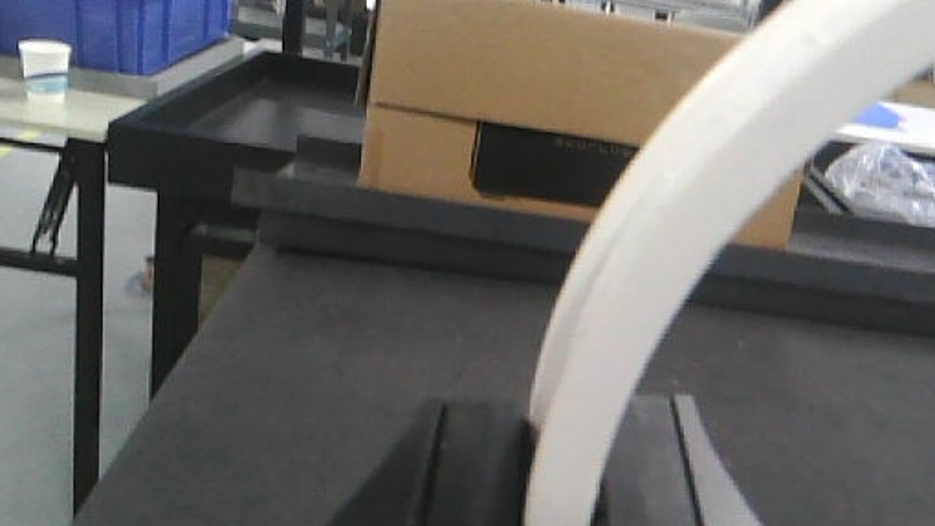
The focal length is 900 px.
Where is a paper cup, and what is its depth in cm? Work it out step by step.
Location: (44, 57)
Edge pixels: (44, 41), (44, 101)
Span in the image = 101 − 41 = 60 px
Actual span ≈ 8.8 cm
Depth = focal length × actual span / span in the image = 900 × 8.8 / 60 = 132.0 cm
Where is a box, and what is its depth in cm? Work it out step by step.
Location: (514, 103)
Edge pixels: (526, 210), (557, 5)
Span in the image = √((557 − 526)² + (210 − 5)²) = 207 px
Actual span ≈ 21.0 cm
Depth = focal length × actual span / span in the image = 900 × 21.0 / 207 = 91.3 cm
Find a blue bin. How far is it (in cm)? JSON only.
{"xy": [134, 2], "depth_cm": 139.9}
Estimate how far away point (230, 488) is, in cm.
58.6
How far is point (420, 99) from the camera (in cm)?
90.0
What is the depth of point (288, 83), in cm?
180.1
